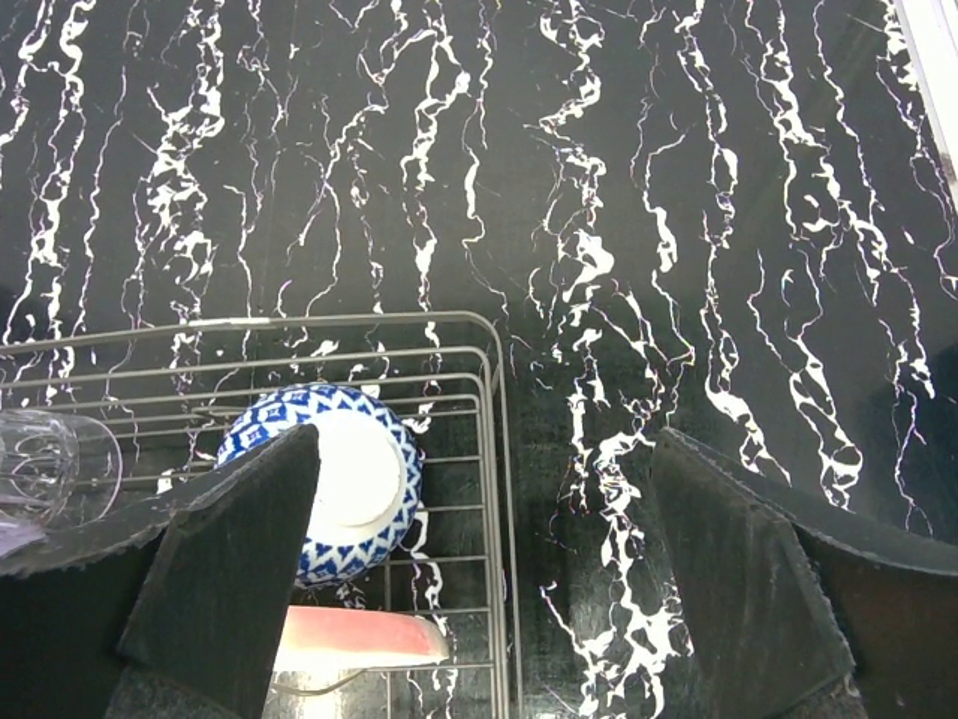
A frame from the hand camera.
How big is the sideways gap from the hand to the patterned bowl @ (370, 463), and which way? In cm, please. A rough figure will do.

Left 6 cm

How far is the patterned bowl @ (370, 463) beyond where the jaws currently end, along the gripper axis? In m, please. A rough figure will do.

0.07 m

